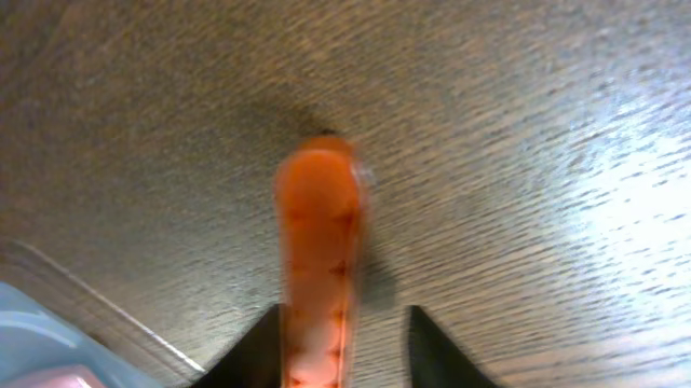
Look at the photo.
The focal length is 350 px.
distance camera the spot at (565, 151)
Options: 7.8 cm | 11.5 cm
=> 7.8 cm
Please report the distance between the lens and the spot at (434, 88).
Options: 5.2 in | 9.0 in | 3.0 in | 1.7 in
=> 3.0 in
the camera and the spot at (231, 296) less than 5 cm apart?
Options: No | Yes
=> No
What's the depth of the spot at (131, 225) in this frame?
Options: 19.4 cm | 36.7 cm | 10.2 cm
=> 10.2 cm
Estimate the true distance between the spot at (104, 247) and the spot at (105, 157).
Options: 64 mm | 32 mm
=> 32 mm
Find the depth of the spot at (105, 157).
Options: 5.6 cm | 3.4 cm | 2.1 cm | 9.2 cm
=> 9.2 cm
